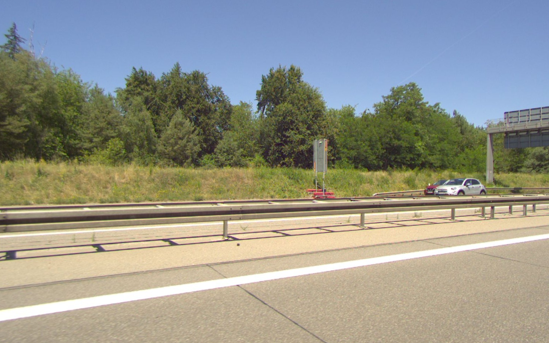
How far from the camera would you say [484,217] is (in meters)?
11.6

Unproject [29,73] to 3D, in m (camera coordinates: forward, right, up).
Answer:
(39.97, -26.79, 10.28)

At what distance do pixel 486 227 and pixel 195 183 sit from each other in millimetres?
22150

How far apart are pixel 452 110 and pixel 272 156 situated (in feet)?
143

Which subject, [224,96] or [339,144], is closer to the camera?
[339,144]

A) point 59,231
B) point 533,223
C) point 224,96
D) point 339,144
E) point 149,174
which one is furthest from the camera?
point 224,96

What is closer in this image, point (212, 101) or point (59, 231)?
point (59, 231)

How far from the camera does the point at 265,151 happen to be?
54626 mm

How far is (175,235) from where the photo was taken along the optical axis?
762 cm

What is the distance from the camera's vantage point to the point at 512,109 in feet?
155

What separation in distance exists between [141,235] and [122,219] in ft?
4.41

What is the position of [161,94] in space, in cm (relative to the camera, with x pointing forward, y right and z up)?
(6030, -1854, 1204)

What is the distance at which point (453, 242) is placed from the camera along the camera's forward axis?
750 cm

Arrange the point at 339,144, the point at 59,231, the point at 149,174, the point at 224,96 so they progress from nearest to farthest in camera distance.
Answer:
the point at 59,231, the point at 149,174, the point at 339,144, the point at 224,96

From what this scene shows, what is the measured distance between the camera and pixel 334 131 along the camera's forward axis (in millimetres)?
49733

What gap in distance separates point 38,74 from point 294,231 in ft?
142

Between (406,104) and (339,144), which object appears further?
(406,104)

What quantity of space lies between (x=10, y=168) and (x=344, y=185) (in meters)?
26.3

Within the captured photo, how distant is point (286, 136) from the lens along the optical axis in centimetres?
5000

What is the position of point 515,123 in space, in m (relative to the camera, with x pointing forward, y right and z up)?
(45.69, 29.49, 5.70)

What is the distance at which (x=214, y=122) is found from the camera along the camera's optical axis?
59472 millimetres

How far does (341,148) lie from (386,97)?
12.8 metres

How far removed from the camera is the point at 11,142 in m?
35.3
